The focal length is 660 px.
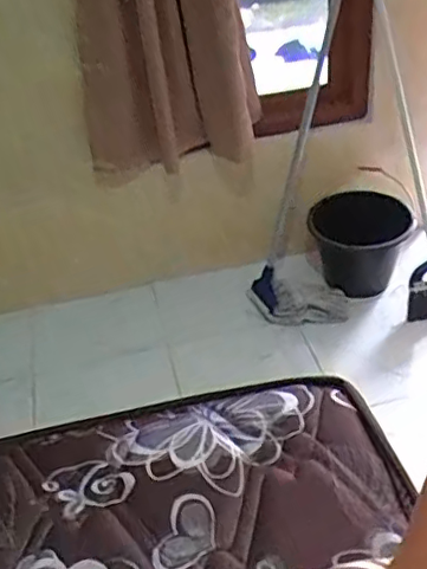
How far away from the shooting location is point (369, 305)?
1831 mm

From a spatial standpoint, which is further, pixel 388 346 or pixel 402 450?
pixel 388 346

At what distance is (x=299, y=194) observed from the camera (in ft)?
5.710

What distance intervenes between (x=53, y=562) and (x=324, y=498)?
33.5 cm

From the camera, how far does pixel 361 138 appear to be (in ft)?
5.705

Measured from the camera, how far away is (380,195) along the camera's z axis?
5.980 feet

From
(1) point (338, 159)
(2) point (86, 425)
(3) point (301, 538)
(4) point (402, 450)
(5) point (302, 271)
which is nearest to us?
(3) point (301, 538)

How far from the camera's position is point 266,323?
5.976ft

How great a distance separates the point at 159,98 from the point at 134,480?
0.908 m

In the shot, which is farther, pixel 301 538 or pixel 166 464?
pixel 166 464

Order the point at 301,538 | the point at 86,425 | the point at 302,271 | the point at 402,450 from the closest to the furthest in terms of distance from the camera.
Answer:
1. the point at 301,538
2. the point at 86,425
3. the point at 402,450
4. the point at 302,271

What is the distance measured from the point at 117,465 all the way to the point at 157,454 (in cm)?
5.5

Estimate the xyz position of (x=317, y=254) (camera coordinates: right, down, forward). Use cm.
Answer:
(30.0, -8.4, 188.9)

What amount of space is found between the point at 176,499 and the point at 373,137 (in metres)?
1.233

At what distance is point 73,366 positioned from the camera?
189.7cm

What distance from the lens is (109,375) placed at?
1896 millimetres

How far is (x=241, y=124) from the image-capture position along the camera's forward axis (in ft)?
5.633

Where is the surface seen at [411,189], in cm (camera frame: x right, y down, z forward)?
(54.7, -26.0, 181.9)

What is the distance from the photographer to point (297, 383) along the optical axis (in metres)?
0.956

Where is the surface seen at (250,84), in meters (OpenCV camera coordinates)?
(0.095, -0.510, 1.705)

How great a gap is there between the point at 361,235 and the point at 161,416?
3.487ft

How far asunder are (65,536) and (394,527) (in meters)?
0.399
